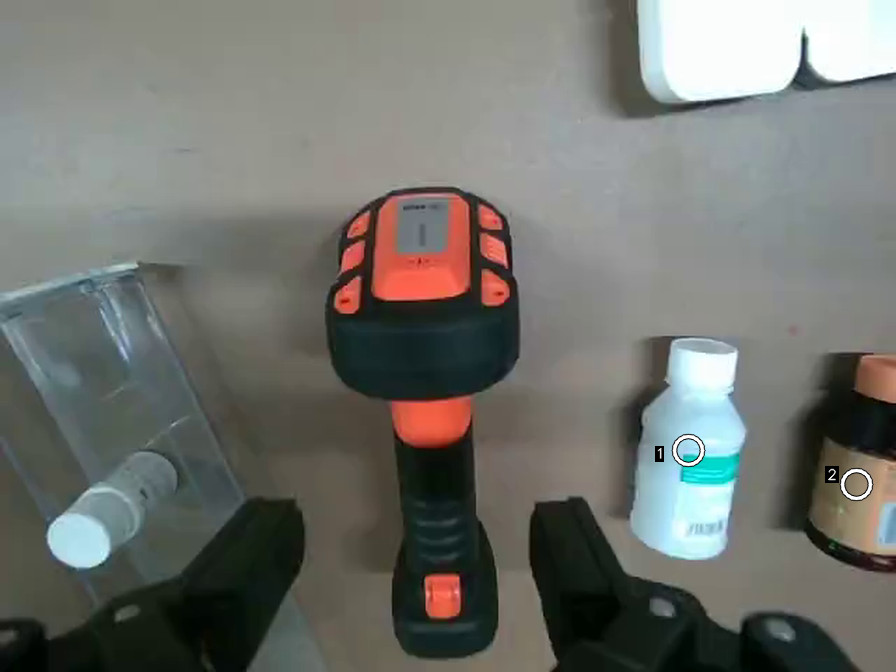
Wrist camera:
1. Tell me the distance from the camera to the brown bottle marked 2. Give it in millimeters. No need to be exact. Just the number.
254
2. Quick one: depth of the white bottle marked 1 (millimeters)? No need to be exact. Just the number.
243
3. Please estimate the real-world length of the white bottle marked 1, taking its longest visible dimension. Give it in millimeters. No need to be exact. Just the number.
104
